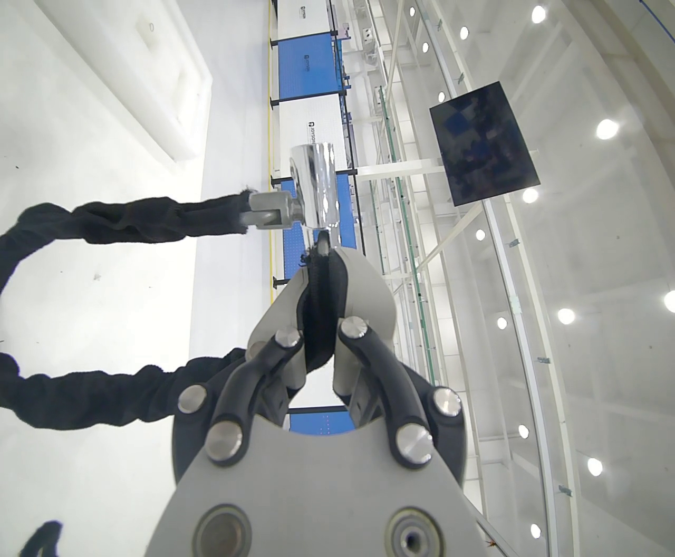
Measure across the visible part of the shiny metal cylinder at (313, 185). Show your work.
Physical size ≈ 3.7 cm
Endpoints: (310, 144), (318, 229)
Apparent size = √((318 - 310)² + (229 - 144)²) = 85 px
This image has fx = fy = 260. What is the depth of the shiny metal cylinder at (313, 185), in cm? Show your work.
Distance = focal length × physical size / apparent size = 260 × 3.7 / 85 = 11.3 cm
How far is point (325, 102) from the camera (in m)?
3.32
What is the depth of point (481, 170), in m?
2.81
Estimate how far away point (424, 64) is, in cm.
452.2
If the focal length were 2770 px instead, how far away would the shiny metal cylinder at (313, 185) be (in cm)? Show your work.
Distance = focal length × physical size / apparent size = 2770 × 3.7 / 85 = 120.6 cm
